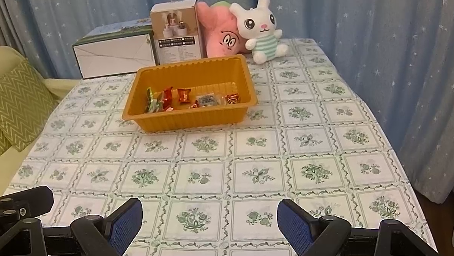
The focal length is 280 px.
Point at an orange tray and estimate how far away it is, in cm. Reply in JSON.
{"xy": [218, 75], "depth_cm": 70.8}
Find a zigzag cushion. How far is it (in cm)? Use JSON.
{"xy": [19, 103], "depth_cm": 120.5}
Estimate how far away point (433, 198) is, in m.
1.098
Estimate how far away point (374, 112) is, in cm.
103.9
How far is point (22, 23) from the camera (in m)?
1.282
